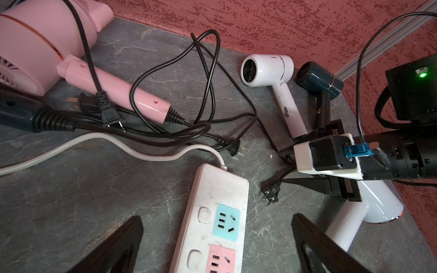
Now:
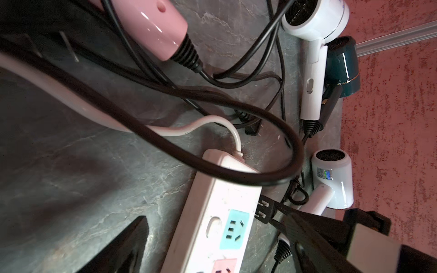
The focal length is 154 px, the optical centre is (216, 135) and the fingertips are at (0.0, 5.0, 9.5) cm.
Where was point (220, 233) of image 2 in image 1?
[211, 221]
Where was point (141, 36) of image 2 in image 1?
[149, 115]
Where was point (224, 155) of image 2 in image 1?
[204, 164]
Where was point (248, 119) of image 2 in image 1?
[226, 143]
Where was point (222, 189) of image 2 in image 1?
[206, 186]
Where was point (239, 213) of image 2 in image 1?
[228, 208]
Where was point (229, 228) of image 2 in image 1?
[220, 219]
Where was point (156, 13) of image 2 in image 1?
[153, 104]
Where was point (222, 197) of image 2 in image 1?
[208, 193]
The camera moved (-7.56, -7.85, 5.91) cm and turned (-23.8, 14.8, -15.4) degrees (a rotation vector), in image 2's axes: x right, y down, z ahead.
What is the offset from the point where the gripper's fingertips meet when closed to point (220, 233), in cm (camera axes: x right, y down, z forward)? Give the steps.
Same point in image 1: (211, 221)
Lens distortion: small
Corrected for the turn = (211, 221) rotated by (23.8, -14.8, 15.4) degrees = (160, 143)
Disparity in y = 143 - 233 = -90 px
Pixels from centre = 143 - 135 = 8 px
Depth = (focal length * move down - pixels from centre * move ahead) / disparity = (154 * (-7.85) - 8 * 5.91) / (-90) = (-1208.9 - 47.28) / (-90) = -1256.18 / (-90) = 14.0 cm
Right of the camera ≈ 0.3 cm
Down from the camera ≈ 8.4 cm
Offset = (right, down, depth) - fingertips = (0.3, 8.4, 14.0) - (0.0, 5.0, 9.5) = (0.3, 3.4, 4.5) cm
Between the fingers? no
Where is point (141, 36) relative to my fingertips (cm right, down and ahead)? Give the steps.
Same point in image 1: (149, 115)
Lens distortion: small
Corrected for the turn = (149, 115) rotated by (23.8, -14.8, 15.4) degrees = (95, -2)
Disparity in x = 95 - 141 = -46 px
Pixels from centre = 95 - 216 = -121 px
Depth = (focal length * move right - pixels from centre * move ahead) / disparity = (154 * (-7.56) - (-121) * 5.91) / (-46) = (-1164.24 - (-715.11)) / (-46) = -449.13 / (-46) = 9.8 cm
Right of the camera ≈ -4.9 cm
Down from the camera ≈ -5.9 cm
Offset = (right, down, depth) - fingertips = (-4.9, -5.9, 9.8) - (0.0, 5.0, 9.5) = (-4.9, -10.9, 0.3) cm
Between the fingers? no
